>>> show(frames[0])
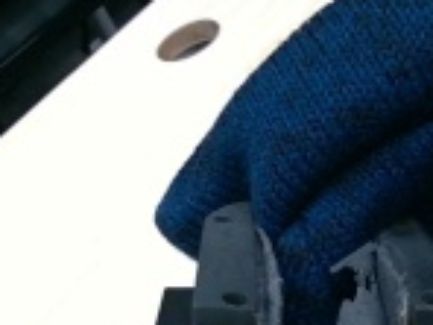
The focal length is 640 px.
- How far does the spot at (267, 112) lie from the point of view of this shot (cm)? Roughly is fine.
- approx. 10 centimeters
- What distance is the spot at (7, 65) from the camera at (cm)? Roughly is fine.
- approx. 126 centimeters
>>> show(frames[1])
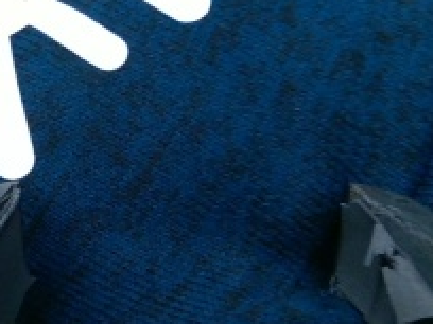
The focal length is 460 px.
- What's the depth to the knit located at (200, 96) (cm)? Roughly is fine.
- approx. 14 centimeters
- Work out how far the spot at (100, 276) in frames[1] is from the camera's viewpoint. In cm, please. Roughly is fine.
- approx. 10 centimeters
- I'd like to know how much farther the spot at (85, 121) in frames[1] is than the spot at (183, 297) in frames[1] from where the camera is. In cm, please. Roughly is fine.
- approx. 3 centimeters
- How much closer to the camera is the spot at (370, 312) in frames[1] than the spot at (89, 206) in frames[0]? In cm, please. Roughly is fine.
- 29 centimeters
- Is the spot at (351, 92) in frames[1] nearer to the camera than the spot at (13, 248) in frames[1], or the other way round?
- the spot at (13, 248) in frames[1]
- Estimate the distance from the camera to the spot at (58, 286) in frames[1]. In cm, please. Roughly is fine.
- approx. 9 centimeters
